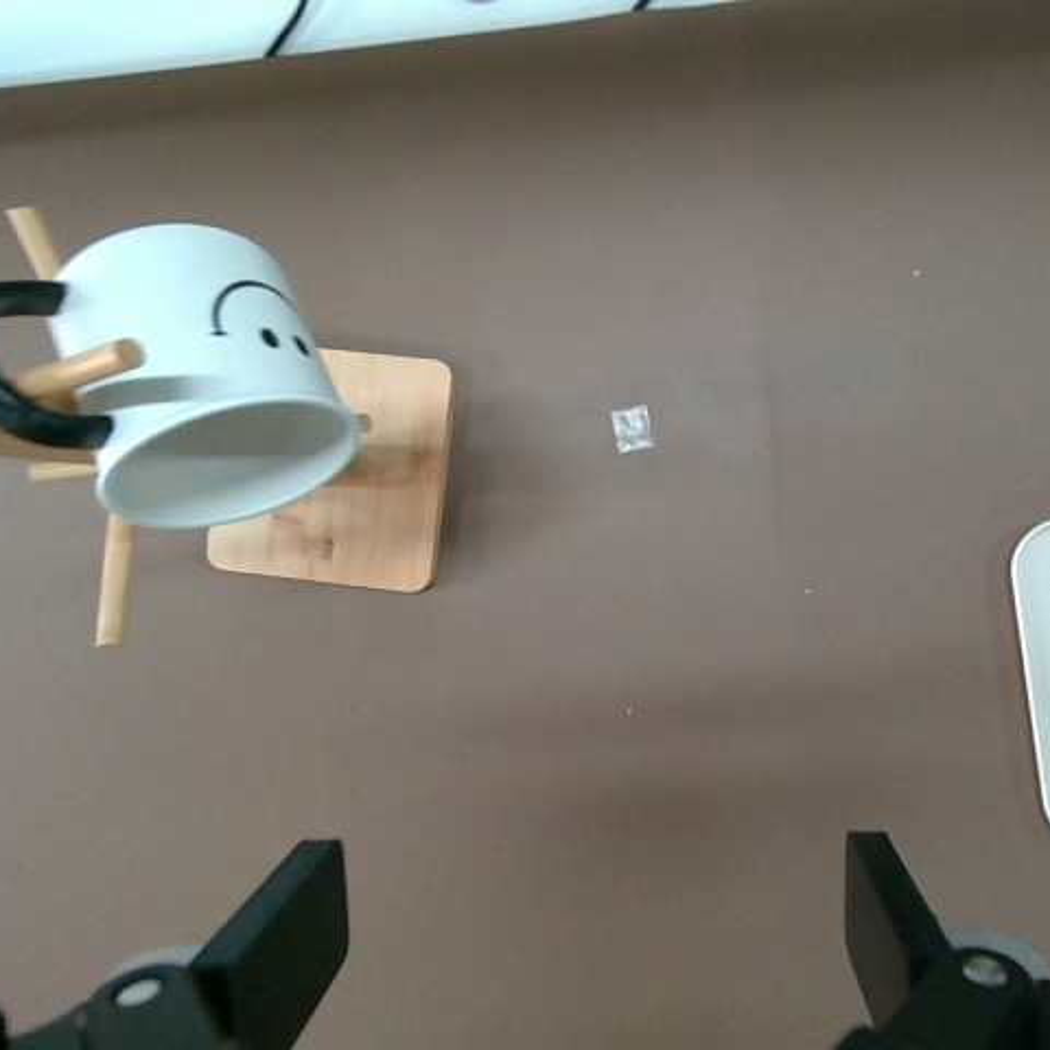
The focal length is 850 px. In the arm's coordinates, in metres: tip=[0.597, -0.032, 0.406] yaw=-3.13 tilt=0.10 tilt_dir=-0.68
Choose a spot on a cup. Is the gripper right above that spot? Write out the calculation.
Cup: pixel (232, 351)
Going straight down, the gripper lands at: (686, 609)
Gap right in the picture ≈ -0.157 m
Gap up in the picture ≈ 0.130 m
Picture right, in the arm's axes = (cos(yaw), sin(yaw)) = (cos(-3.13), sin(-3.13)) = (-1.000, -0.012)
Picture up, in the arm's axes = (-sin(yaw), cos(yaw)) = (0.012, -1.000)
Move = gap right * picture right + gap up * picture up = -0.157 * (-1.000, -0.012) + 0.130 * (0.012, -1.000) = (0.159, -0.128) m
Target = tip + move = (0.597, -0.032) + (0.159, -0.128) = (0.756, -0.160) m
Length of the move = sqrt(0.159^2 + (-0.128)^2) = 0.204 m
Lined up (within 0.02 m)? 0.204 >= 0.02, so no
